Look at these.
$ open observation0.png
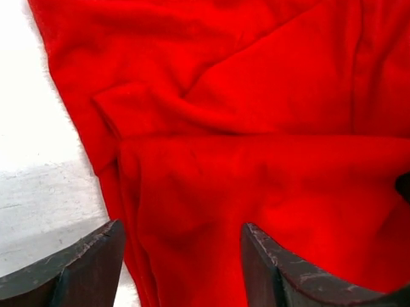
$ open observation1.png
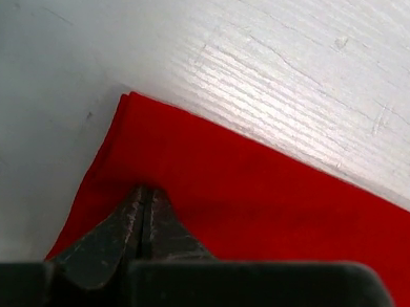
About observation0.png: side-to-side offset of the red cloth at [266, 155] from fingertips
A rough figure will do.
right 4 centimetres
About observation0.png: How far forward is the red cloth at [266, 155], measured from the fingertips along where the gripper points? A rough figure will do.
4 centimetres
